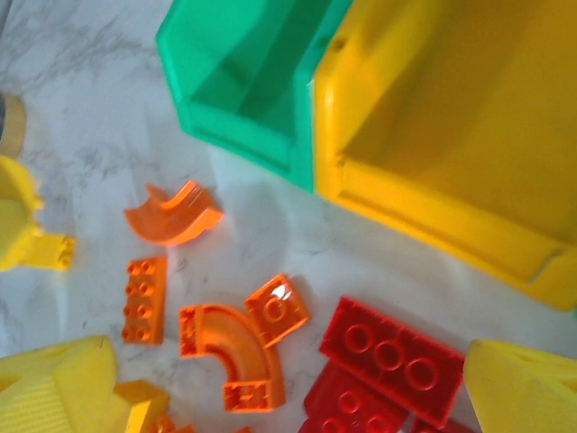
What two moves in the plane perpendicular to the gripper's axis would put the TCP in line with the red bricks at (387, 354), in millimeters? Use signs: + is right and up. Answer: (46, -57)
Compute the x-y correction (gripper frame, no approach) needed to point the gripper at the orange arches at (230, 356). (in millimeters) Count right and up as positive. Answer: (-37, -95)
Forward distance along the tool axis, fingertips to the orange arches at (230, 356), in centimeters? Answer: 9.2
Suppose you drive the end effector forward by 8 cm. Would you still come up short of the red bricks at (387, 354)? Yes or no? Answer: No.
